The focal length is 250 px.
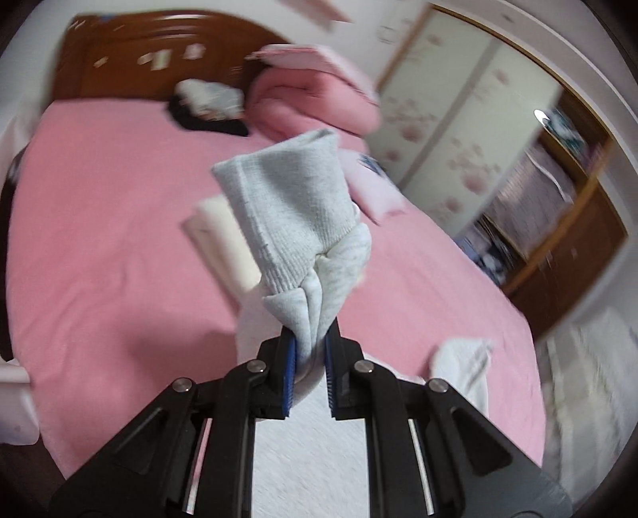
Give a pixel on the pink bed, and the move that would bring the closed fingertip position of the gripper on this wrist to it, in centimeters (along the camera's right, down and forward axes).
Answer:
(120, 239), offset (-36.2, -7.1, 21.9)

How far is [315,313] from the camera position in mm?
107

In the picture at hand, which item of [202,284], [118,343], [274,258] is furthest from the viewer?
[202,284]

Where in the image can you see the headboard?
(160, 52)

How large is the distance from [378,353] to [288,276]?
0.398 meters

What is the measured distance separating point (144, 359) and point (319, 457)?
0.260 meters

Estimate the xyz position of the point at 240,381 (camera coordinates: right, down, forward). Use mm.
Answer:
(-25, 40, 72)

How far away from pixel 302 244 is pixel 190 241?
41.1cm

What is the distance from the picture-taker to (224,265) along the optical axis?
428mm

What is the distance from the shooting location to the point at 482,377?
0.467m

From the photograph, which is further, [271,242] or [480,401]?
[480,401]

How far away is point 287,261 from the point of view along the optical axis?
104 millimetres

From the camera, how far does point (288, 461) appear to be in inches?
8.68

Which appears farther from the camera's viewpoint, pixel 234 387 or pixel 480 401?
pixel 480 401

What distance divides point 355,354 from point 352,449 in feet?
0.902

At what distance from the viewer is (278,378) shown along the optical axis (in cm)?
7.7

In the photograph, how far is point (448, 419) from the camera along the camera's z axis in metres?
0.052

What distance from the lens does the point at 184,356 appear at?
285mm

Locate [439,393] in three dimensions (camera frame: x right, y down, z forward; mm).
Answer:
(40, 43, 63)

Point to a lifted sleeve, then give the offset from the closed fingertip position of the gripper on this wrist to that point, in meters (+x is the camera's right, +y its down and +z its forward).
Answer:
[295,215], offset (-0.009, -0.055, -0.020)
